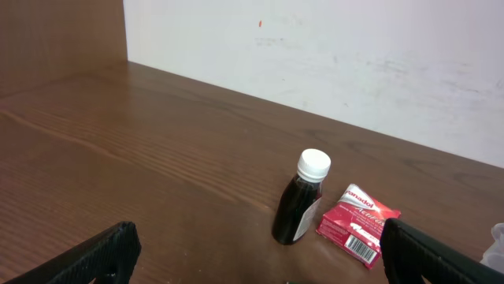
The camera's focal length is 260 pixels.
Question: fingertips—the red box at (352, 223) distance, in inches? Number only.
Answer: 9.1

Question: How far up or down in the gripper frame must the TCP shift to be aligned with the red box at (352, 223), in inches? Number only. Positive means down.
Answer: 5.4

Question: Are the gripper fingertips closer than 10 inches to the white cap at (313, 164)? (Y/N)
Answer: Y

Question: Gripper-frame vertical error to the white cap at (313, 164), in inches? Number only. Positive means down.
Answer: 2.1

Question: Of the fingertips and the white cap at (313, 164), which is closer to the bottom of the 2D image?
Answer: the fingertips

